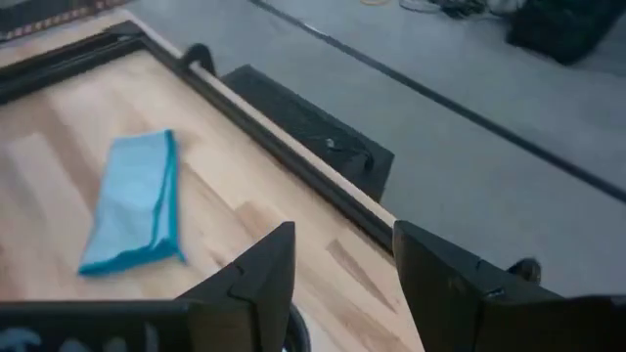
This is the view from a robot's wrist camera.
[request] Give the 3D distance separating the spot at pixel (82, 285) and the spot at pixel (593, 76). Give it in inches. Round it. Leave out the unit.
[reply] 109
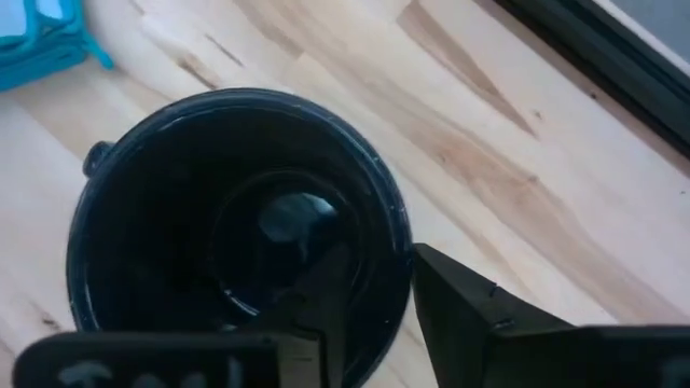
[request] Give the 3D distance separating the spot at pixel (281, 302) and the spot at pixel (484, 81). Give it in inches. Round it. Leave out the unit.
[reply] 7
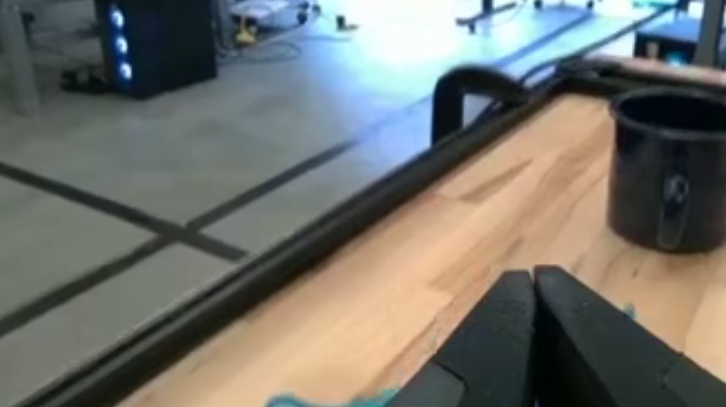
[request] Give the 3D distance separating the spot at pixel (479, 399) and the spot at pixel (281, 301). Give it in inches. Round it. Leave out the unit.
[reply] 15
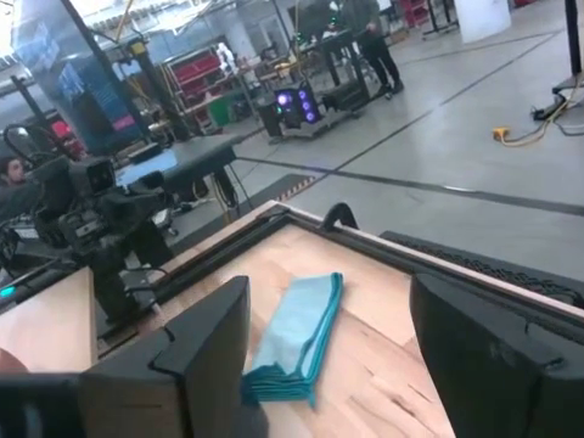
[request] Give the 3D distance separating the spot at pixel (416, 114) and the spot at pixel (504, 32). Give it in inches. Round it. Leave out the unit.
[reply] 96
